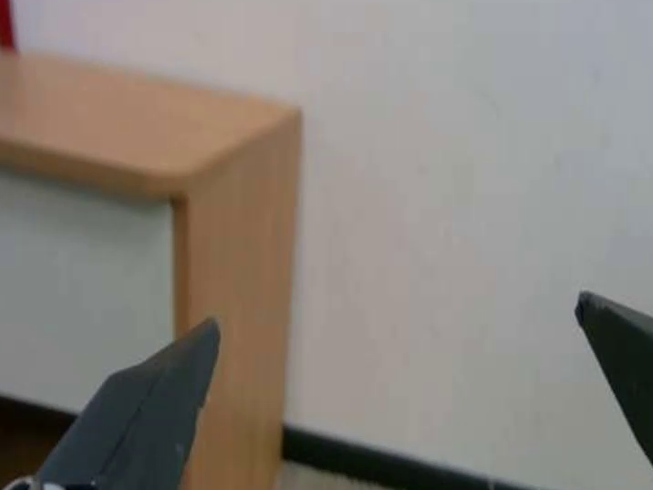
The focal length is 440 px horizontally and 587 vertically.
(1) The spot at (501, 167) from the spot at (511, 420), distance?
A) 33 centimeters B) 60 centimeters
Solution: A) 33 centimeters
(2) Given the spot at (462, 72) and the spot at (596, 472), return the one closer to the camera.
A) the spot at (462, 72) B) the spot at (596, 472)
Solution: A) the spot at (462, 72)
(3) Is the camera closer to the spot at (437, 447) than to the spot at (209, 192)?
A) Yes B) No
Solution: B) No
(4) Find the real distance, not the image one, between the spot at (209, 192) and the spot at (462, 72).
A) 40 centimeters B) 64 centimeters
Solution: A) 40 centimeters
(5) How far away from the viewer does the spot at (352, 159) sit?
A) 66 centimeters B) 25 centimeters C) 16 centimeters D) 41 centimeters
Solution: A) 66 centimeters
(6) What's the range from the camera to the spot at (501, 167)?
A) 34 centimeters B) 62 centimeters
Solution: B) 62 centimeters
